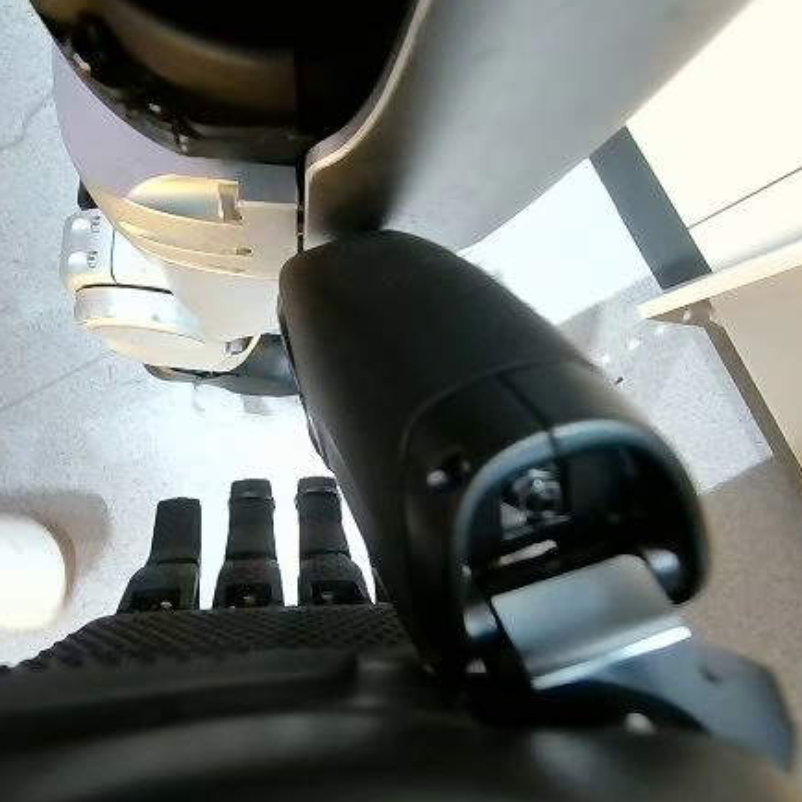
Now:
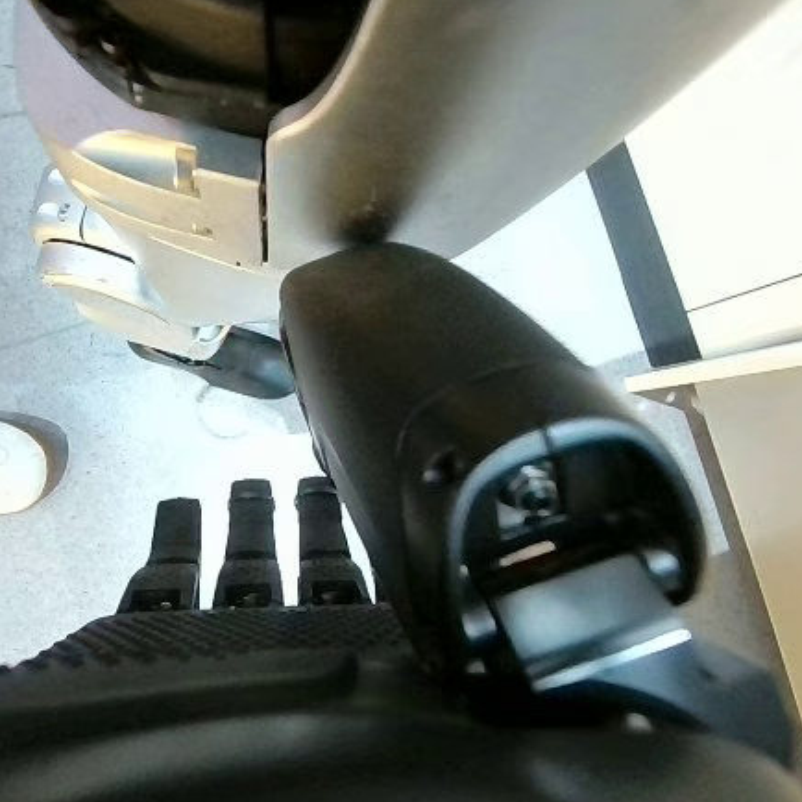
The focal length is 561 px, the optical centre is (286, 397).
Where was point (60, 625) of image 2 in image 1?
hidden
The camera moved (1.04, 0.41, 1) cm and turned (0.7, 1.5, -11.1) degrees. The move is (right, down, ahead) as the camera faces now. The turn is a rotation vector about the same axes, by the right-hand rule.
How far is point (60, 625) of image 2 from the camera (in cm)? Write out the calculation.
Same point in image 1: hidden, so can't triangulate
Depth by eye ≈ 69.9 cm
